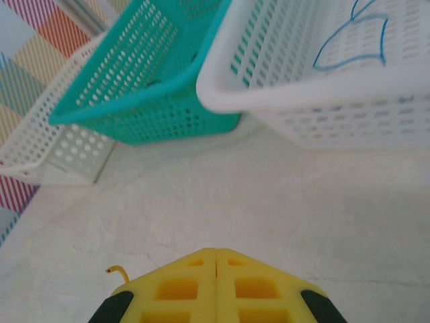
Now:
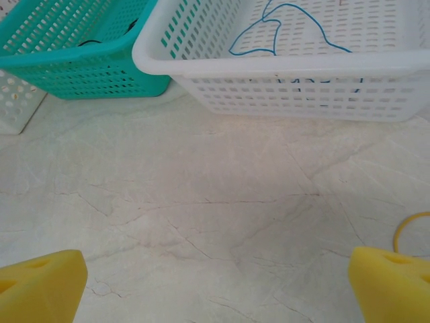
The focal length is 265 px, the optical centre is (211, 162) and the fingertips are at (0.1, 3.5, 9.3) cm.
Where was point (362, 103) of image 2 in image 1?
out of view
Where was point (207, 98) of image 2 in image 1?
[298, 132]
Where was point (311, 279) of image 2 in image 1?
out of view
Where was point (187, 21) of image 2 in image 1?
[259, 39]
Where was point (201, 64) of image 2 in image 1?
[287, 92]
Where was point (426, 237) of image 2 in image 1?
out of view
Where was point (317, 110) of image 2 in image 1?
out of view
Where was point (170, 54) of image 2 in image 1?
[242, 82]
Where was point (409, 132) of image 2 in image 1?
out of view
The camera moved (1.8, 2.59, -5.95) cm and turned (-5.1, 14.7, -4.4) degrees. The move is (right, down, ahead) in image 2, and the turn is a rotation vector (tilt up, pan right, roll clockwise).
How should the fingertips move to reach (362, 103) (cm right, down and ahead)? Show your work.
In image 1: out of view, so can't triangulate
Estimated depth ≈ 20.5 cm
Right of the camera = (x - centre x) × depth / focal length = (362 - 211) × 20.5 / 265 = 11.7 cm
Down from the camera = (y - centre y) × depth / focal length = (103 - 162) × 20.5 / 265 = -4.6 cm
From the fingertips = (right, down, depth) - fingertips = (11.7, -4.6, 20.5) - (0.1, 3.5, 9.3) = (11.6, -8.1, 11.2) cm
Between the fingers? no
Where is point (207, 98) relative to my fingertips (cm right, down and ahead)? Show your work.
In image 1: (298, 132)
Lens distortion: small
Corrected for the turn = (298, 132) rotated by (5.1, -14.7, 4.4) degrees = (231, 114)
Shift in x = 231 - 207 = 24 px
Pixels from centre = 231 - 211 = 20 px
Depth = (focal length × move right - pixels from centre × move ahead) / shift = (265 × 1.8 - 20 × (-5.95)) / 24 = (477 - (-119)) / 24 = 596 / 24 = 24.8 cm
Right of the camera = (x - centre x) × depth / focal length = (207 - 211) × 24.8 / 265 = -0.4 cm
Down from the camera = (y - centre y) × depth / focal length = (98 - 162) × 24.8 / 265 = -6.0 cm
From the fingertips = (right, down, depth) - fingertips = (-0.4, -6.0, 24.8) - (0.1, 3.5, 9.3) = (-0.5, -9.5, 15.5) cm
Between the fingers? no
